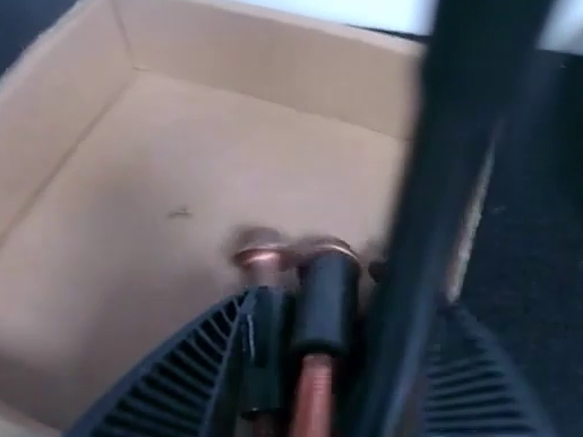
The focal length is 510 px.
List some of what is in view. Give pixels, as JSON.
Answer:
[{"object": "black cable", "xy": [465, 162]}]

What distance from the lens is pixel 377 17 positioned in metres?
0.236

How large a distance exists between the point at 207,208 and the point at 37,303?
0.064 meters

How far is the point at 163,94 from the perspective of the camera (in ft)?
0.713

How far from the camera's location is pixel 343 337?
120 mm

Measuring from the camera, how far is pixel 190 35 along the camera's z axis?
0.665 ft

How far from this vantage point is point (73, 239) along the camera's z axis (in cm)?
18.4

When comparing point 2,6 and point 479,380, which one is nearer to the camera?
point 479,380

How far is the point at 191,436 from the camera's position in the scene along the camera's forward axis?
0.285 ft

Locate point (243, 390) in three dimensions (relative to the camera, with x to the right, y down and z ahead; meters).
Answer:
(-0.011, 0.040, 0.120)

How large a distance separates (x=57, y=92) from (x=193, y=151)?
0.053 meters

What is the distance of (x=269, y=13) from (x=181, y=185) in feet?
0.229

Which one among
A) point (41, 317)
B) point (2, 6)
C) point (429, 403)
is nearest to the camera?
point (429, 403)

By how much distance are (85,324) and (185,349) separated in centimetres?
7.5

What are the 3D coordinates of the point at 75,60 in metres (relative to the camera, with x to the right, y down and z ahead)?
(-0.082, -0.060, 0.198)

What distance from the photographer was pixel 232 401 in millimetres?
109

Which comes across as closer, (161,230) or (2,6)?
(161,230)

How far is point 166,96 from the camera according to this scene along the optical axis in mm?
216
